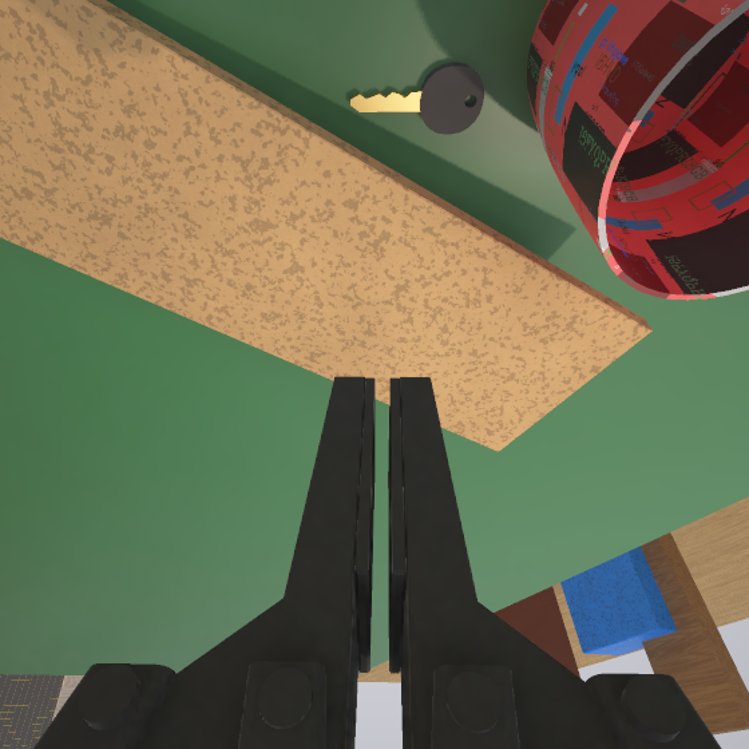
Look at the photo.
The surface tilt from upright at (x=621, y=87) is 0 degrees.
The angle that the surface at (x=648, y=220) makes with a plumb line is 3 degrees.
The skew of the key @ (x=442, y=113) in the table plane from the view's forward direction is 76 degrees.
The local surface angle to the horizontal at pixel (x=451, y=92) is 0 degrees.
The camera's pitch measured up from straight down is 49 degrees.
